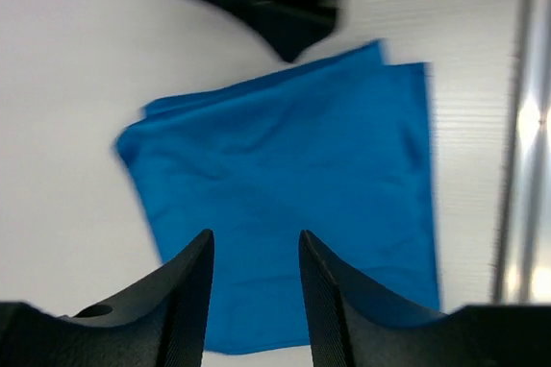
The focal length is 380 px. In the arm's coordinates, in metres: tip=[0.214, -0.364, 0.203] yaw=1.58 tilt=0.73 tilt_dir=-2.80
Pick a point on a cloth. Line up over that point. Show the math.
Cloth: at (316, 147)
Going straight down, the gripper lands at: (316, 174)
Offset right in the picture ≈ 0.000 m
Offset up in the picture ≈ 0.024 m
Picture right, in the arm's axes = (cos(yaw), sin(yaw)) = (cos(1.58), sin(1.58)) = (-0.009, 1.000)
Picture up, in the arm's axes = (-sin(yaw), cos(yaw)) = (-1.000, -0.009)
Move = offset right × picture right + offset up × picture up = 0.000 × (-0.009, 1.000) + 0.024 × (-1.000, -0.009) = (-0.024, 0.000) m
Goal = tip + move = (0.214, -0.364) + (-0.024, 0.000) = (0.190, -0.364) m
Distance to move = √((-0.024)² + 0.000²) = 0.024 m
Lined up already (within 0.02 m)? 0.024 ≥ 0.02, so no
